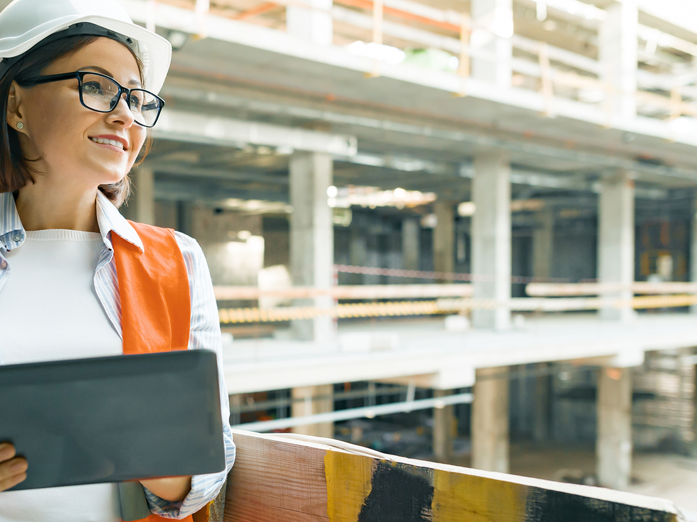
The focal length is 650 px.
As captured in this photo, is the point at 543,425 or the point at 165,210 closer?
the point at 165,210

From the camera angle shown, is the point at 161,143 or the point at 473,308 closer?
the point at 161,143

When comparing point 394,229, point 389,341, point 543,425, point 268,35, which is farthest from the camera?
point 394,229

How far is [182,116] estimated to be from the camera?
9.79 meters

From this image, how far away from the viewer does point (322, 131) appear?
1243cm

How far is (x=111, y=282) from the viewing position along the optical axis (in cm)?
122

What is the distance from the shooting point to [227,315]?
367 inches

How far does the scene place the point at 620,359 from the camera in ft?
47.7

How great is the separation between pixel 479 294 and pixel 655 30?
10.6m

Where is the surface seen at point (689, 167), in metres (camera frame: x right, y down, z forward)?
(9.87, -2.75, 20.43)

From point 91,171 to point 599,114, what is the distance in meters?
14.2

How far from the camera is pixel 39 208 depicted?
1.26 meters

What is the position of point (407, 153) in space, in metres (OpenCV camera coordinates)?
(1.42, -2.66, 16.33)

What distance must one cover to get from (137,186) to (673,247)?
77.5 ft

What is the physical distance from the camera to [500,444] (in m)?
16.3

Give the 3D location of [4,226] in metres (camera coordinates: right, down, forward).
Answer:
(-0.66, -0.07, 1.18)

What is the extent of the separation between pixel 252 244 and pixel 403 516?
21605 millimetres

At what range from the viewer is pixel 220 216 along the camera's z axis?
2163cm

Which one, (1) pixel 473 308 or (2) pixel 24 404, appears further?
(1) pixel 473 308

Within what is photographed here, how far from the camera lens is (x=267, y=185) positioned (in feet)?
64.7

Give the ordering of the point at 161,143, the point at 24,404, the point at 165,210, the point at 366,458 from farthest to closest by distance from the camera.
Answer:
the point at 165,210 → the point at 161,143 → the point at 366,458 → the point at 24,404

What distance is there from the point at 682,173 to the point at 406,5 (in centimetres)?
1258

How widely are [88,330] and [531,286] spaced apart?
13.6m
